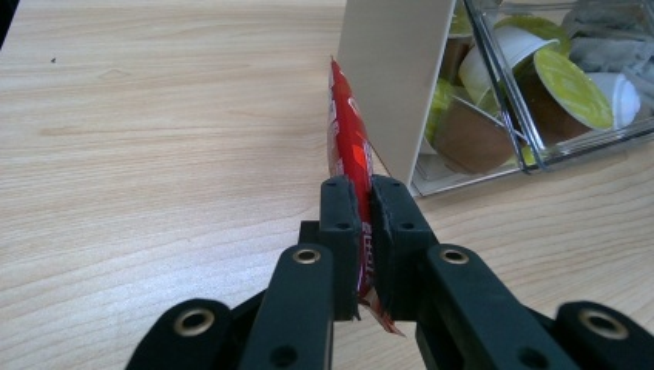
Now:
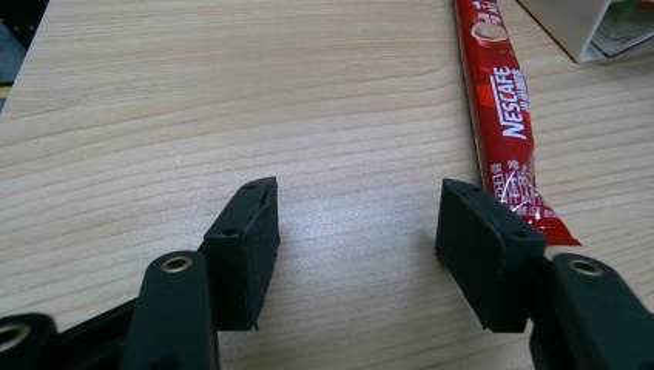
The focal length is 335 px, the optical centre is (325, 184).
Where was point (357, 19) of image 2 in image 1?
[246, 164]
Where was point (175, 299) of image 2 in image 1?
on the gripper
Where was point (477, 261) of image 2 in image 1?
on the gripper
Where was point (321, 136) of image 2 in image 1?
[211, 280]
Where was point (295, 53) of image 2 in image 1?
[194, 200]
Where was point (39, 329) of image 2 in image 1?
on the gripper
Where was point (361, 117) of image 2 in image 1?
[244, 260]
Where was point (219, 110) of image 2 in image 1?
[127, 261]
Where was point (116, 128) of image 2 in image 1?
[31, 288]
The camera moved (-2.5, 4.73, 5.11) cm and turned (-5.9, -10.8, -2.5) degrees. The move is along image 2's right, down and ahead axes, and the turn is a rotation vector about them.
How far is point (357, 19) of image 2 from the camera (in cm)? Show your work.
Match in image 1: (246, 164)
Lens distortion: small
With the camera's turn undone = (246, 164) rotated by (5.9, 10.8, 2.5) degrees = (312, 128)
Parallax in y = 128 - 19 = 109 px
Pixels from centre = 128 - 184 = -56 px
Depth = (focal length × move down - pixels from centre × move ahead) / parallax = (335 × 4.73 - (-56) × 5.11) / 109 = (1584.55 - (-286.16)) / 109 = 1870.71 / 109 = 17.2 cm
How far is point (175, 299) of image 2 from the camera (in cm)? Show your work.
Match in image 1: it moves with the camera, so can't triangulate
Depth ≈ 5.4 cm
